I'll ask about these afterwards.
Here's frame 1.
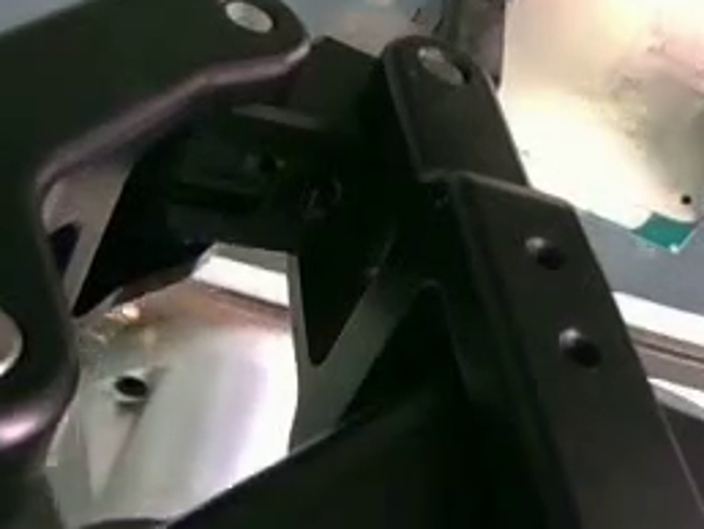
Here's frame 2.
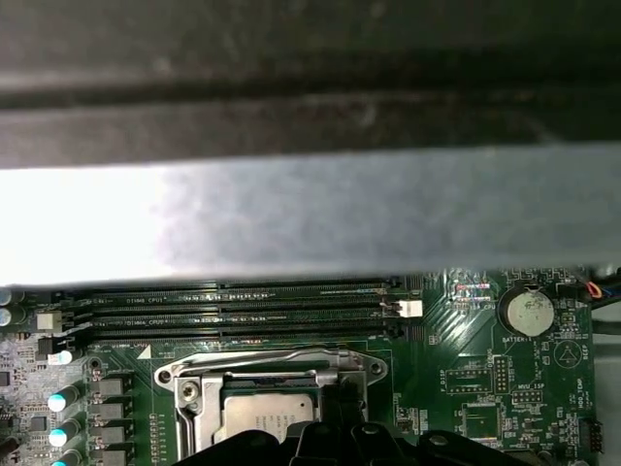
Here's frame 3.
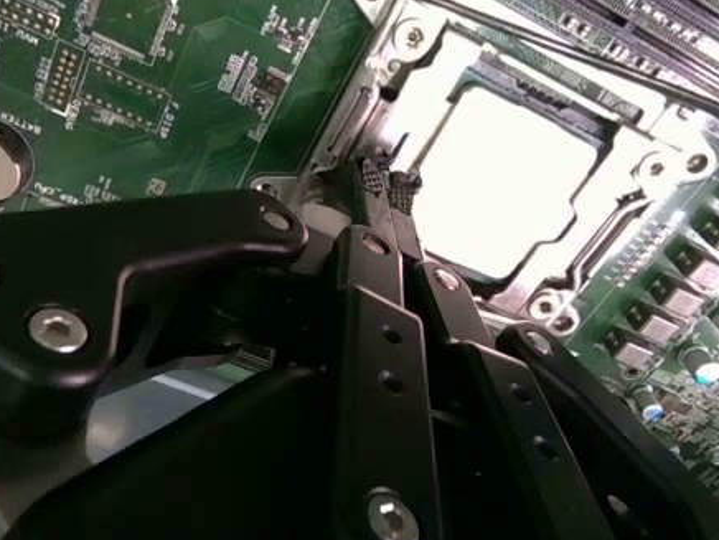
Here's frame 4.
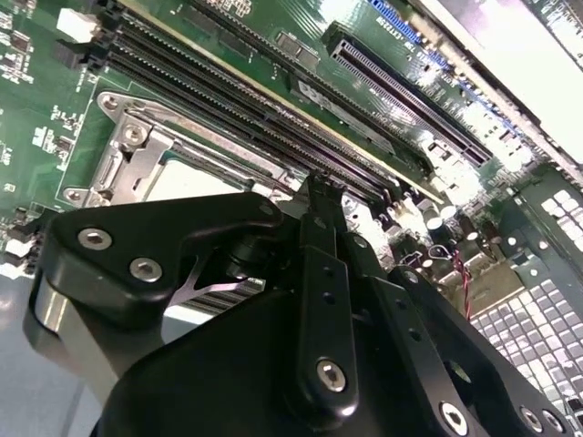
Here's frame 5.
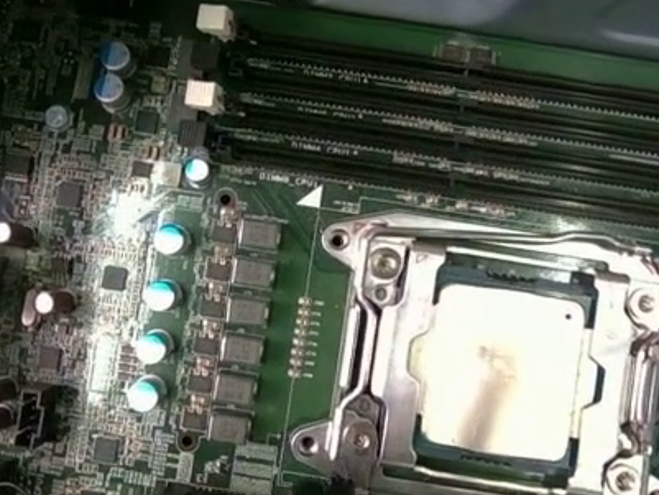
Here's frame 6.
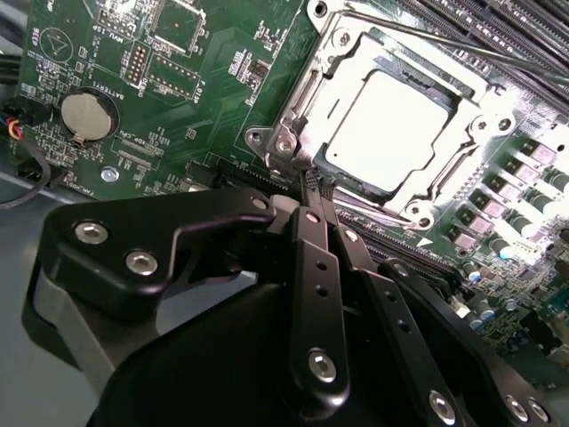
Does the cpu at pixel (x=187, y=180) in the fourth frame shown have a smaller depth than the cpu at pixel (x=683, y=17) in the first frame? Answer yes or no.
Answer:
no
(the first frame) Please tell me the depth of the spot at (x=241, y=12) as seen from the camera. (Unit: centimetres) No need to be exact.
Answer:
approximately 11 centimetres
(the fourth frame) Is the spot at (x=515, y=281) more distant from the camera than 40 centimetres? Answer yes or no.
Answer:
no
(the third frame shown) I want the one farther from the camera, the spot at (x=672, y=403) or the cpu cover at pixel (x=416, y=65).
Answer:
the spot at (x=672, y=403)
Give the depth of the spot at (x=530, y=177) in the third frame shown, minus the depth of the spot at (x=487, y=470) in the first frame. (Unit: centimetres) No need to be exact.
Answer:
8 centimetres
